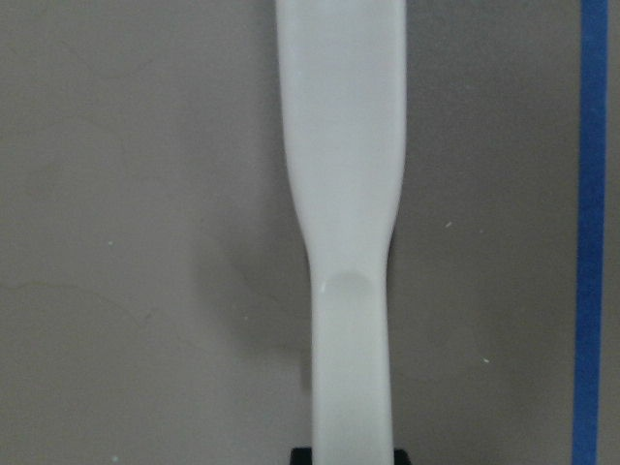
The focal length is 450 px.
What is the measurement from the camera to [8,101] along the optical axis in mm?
203

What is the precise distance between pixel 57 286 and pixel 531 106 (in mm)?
222

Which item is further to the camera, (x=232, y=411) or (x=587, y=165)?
(x=232, y=411)

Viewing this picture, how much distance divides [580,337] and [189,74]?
19.9cm

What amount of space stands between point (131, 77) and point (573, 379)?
0.751 ft

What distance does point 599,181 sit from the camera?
179mm

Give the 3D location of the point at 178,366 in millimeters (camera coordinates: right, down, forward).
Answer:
(-61, 62, 205)

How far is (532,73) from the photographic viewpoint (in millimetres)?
178

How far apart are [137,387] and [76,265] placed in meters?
0.063

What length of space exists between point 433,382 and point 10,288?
0.200m

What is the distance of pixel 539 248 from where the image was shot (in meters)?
0.184

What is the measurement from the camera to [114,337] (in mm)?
208

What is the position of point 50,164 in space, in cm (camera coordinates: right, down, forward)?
(-11.8, -3.0, 20.4)

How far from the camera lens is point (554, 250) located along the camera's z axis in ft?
0.601

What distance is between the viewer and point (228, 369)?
20.3cm

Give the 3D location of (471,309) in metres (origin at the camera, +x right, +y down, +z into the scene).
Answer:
(0.067, 0.033, 0.189)

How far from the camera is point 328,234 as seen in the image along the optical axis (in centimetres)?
13.5

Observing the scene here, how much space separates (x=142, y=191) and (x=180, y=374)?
0.279 ft

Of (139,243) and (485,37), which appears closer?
(485,37)

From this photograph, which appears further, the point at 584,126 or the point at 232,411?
the point at 232,411

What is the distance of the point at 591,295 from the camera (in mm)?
183
